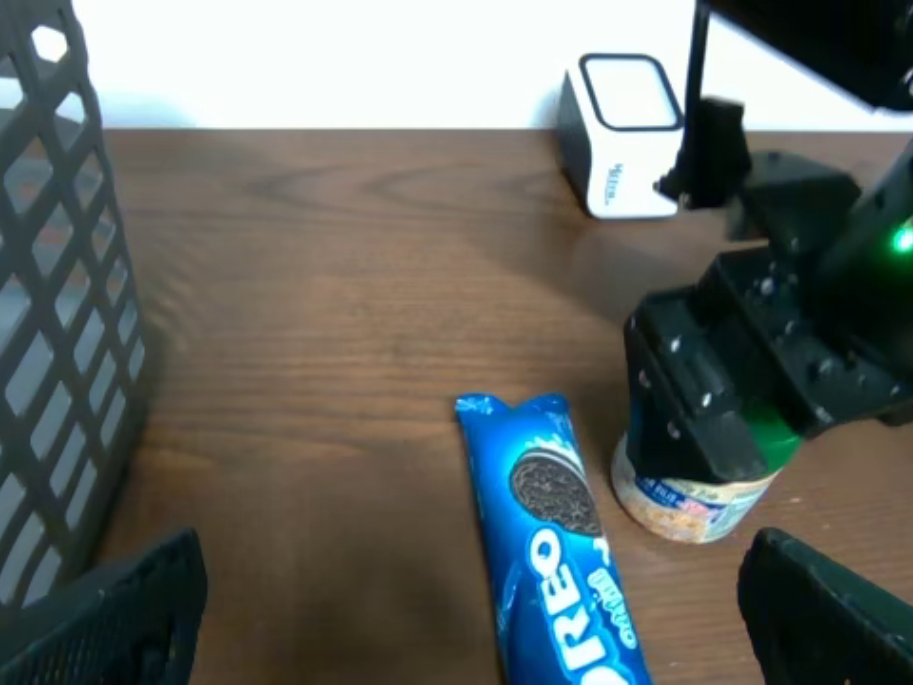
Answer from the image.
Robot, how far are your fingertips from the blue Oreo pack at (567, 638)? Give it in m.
Distance is 0.164 meters.
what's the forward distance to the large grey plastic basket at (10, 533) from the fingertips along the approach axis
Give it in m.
Approximately 0.065 meters.
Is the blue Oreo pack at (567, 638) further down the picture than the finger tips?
Yes.
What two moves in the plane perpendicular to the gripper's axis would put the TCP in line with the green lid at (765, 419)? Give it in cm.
The in-plane displacement from the gripper axis to the green lid at (765, 419) amounts to 9.8 centimeters to the right and 3.9 centimeters down.
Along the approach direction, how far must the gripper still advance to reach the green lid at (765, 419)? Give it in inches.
Estimated 3.9 inches.
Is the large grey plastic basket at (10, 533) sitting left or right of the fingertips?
Left for the large grey plastic basket at (10, 533).
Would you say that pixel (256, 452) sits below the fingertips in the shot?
No.
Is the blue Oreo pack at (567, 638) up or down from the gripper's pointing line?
In the gripper's own frame, pointing straight at the blue Oreo pack at (567, 638) requires the gripper to move down.
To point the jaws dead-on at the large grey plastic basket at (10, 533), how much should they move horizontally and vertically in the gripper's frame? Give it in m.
It's 0.134 meters to the left and 0.057 meters down in the gripper's frame.
